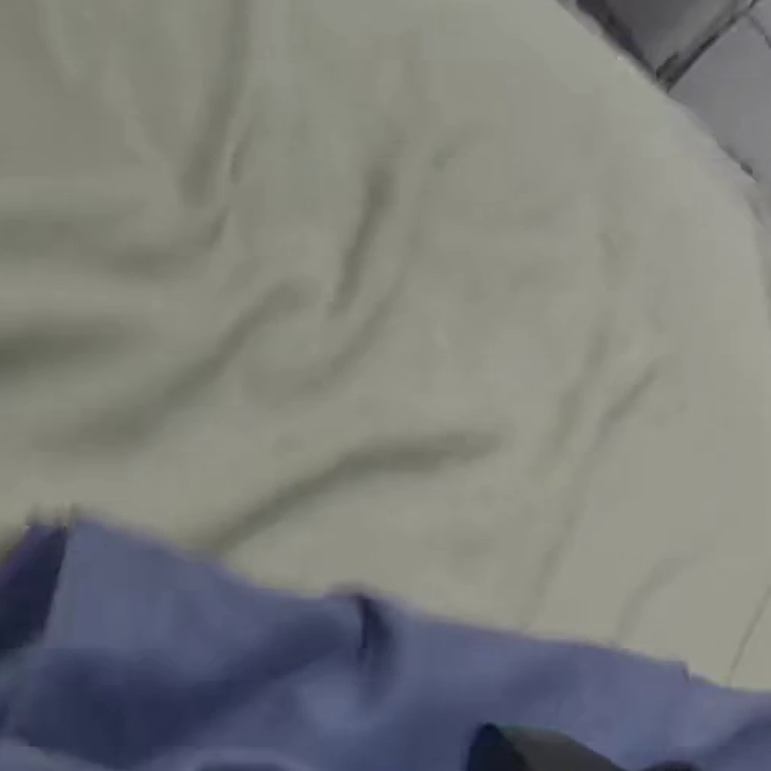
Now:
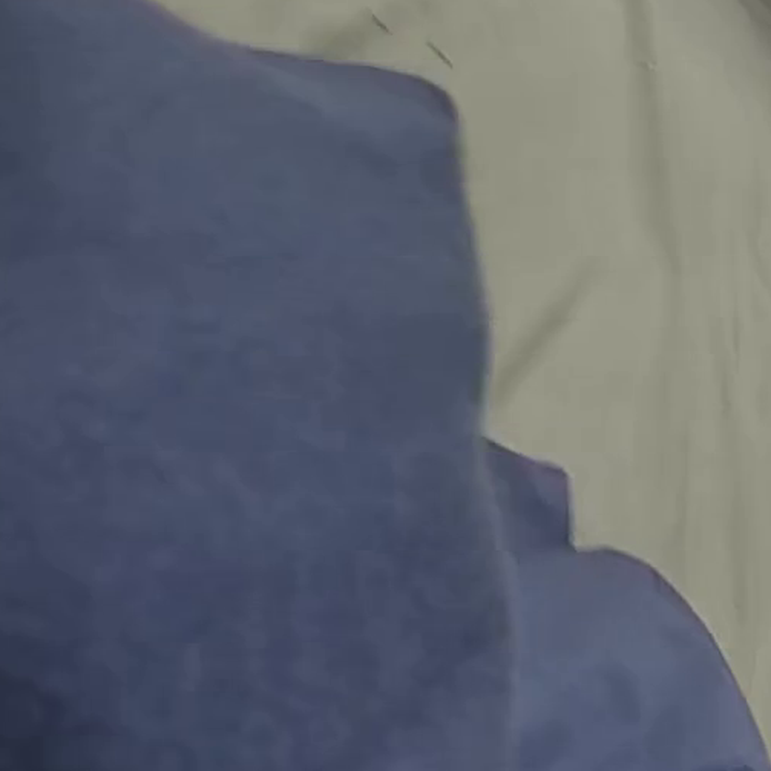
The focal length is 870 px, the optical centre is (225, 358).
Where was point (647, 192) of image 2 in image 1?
out of view
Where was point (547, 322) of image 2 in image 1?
[756, 608]
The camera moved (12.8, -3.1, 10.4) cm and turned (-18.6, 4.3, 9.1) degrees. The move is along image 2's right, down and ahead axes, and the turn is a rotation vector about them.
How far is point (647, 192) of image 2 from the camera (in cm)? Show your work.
Same point in image 1: out of view, so can't triangulate
Depth ~ 41.8 cm
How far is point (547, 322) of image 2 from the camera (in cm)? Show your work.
Same point in image 1: (756, 608)
Lens distortion: too large to triangulate
Depth ~ 31.3 cm
